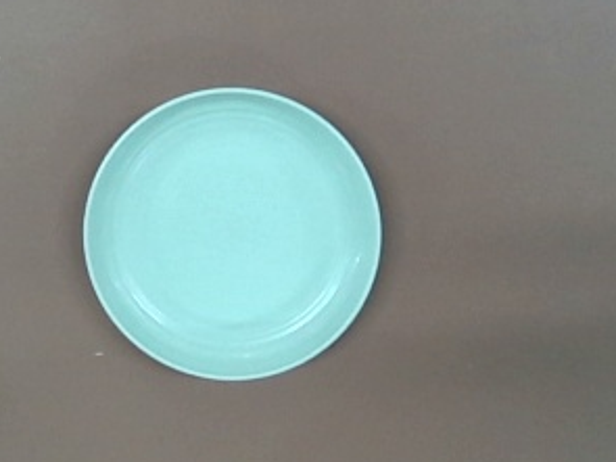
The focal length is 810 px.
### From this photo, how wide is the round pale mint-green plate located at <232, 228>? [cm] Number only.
19.8

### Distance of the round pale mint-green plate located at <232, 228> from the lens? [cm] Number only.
55.8

